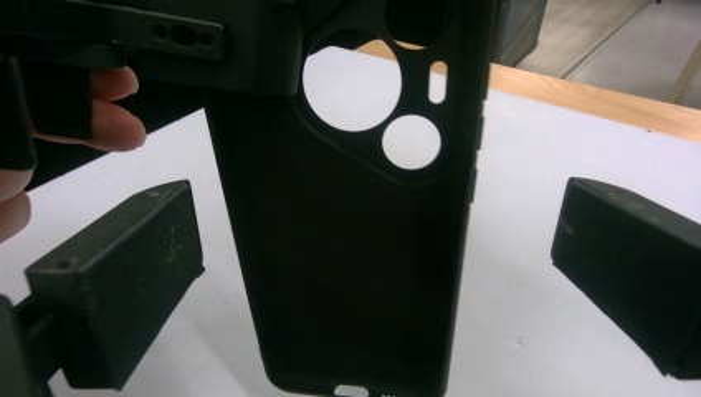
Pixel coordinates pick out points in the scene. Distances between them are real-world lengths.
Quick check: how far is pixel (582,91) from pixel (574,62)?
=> approx. 174.9cm
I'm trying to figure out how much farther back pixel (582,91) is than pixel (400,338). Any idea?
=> approx. 29.3cm
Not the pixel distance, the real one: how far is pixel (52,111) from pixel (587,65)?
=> approx. 219.0cm
